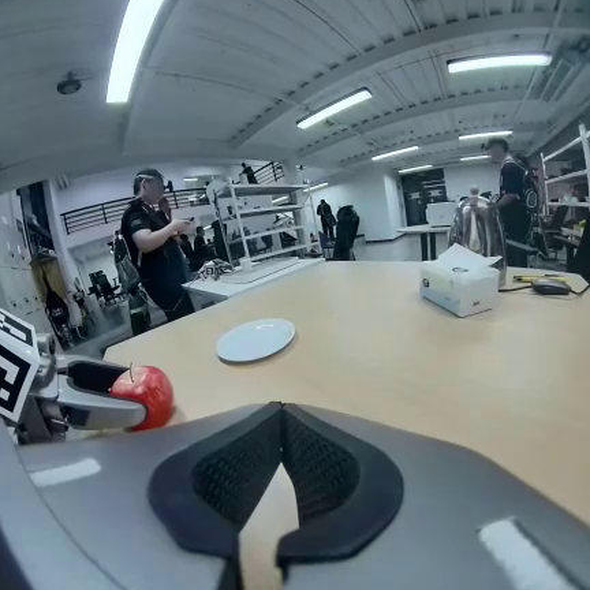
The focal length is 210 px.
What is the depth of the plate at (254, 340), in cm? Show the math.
Real size ≈ 15.0 cm
Opposite edges: (216, 350), (294, 330)
Apparent size = sqrt((294 - 216)^2 + (350 - 330)^2) = 81 px
Distance from the camera = focal length * real size / apparent size = 210 * 15.0 / 81 = 38.9 cm
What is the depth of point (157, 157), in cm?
255.8
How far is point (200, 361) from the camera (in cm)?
36.1
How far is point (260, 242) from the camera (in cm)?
427.9
